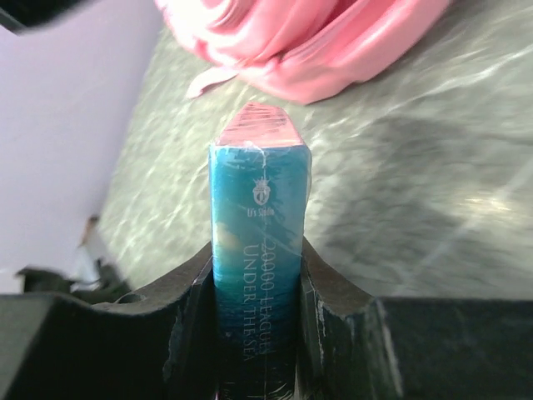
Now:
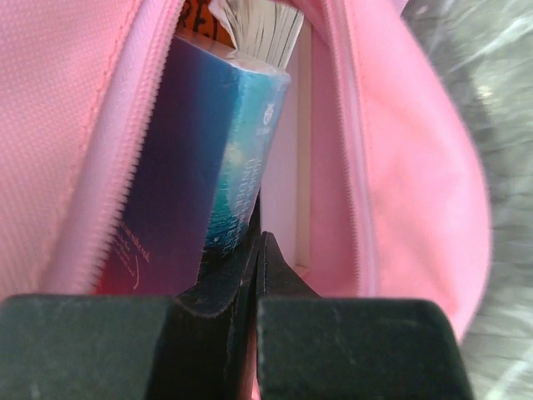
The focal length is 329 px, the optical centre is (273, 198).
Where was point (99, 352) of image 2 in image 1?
on the gripper
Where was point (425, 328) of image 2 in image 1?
on the gripper
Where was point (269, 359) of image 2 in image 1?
on the gripper
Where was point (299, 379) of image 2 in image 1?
on the gripper
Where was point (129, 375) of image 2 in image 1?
on the gripper
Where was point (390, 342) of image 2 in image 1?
on the gripper
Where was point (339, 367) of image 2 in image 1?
on the gripper
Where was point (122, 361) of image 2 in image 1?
on the gripper
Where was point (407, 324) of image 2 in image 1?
on the gripper
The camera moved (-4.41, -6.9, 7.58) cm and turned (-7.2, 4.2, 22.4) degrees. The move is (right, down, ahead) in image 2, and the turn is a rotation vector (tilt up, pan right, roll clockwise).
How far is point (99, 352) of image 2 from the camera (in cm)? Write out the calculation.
In image 1: it moves with the camera, so can't triangulate
Estimated depth ~ 3.1 cm
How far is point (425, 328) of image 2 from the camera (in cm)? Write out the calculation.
In image 1: it moves with the camera, so can't triangulate
Estimated depth ~ 3.2 cm
